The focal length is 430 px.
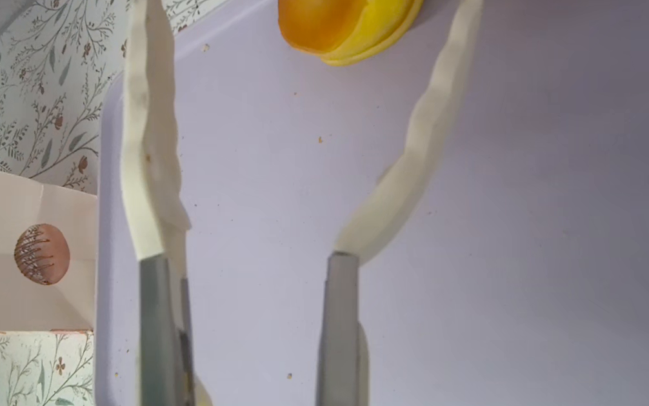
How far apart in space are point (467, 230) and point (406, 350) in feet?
0.191

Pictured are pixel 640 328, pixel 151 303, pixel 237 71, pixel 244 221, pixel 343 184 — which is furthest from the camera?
pixel 237 71

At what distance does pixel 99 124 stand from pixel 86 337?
17.9 cm

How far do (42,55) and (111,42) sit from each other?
0.141 m

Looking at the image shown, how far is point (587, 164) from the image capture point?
0.188m

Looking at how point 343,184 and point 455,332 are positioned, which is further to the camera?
point 343,184

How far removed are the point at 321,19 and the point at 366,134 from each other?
0.207 ft

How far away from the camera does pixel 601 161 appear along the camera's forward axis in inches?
7.34

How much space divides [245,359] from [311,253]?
7.2 cm

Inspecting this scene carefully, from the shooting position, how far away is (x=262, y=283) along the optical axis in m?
0.251

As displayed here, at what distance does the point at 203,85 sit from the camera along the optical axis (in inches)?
12.01

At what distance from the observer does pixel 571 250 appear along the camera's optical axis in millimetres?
185

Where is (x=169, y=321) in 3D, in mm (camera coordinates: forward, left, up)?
(85, 32, -23)

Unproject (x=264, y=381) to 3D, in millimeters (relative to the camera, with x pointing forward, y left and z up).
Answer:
(239, 36, -94)

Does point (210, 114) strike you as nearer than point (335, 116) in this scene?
No

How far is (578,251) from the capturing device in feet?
0.605

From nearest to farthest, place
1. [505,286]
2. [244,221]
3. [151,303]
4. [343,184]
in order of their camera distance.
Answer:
[151,303]
[505,286]
[343,184]
[244,221]

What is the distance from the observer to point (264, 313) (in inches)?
9.72

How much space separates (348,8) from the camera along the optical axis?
0.185 metres

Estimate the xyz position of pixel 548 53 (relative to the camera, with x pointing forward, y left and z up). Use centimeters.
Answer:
(20.2, -9.1, 5.8)

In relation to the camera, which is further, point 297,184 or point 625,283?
point 297,184

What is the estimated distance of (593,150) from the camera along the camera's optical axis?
18.9cm
